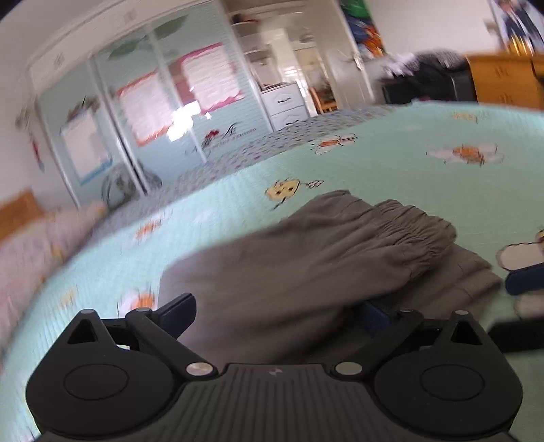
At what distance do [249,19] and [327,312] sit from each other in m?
2.962

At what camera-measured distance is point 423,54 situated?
4.035 feet

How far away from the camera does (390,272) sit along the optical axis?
0.136m

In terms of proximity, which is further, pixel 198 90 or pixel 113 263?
pixel 198 90

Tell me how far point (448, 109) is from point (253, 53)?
8.004ft

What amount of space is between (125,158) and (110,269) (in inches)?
79.28

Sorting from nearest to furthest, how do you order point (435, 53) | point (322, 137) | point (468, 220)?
point (468, 220), point (322, 137), point (435, 53)

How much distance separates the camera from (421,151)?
16.73 inches

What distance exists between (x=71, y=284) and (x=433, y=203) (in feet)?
2.772

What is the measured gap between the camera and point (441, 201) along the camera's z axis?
0.265 m

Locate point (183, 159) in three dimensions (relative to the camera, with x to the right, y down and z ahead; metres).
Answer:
(-0.862, -0.721, 2.228)

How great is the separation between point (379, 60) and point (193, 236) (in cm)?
269.5

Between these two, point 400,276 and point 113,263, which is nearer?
point 400,276

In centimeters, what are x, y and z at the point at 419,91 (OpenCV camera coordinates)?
(106.6, -105.4, 142.0)

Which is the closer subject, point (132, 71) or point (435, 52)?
point (435, 52)

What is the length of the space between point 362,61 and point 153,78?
6.963ft

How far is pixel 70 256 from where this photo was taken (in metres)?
0.861

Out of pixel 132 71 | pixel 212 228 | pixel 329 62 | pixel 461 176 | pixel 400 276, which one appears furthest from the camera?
pixel 329 62

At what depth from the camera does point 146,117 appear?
1.975 metres

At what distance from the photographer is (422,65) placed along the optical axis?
49.15 inches

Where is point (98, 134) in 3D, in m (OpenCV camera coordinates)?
(-1.701, -0.972, 1.864)

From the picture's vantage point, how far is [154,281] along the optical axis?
37.6 centimetres

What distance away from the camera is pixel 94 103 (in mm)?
1730
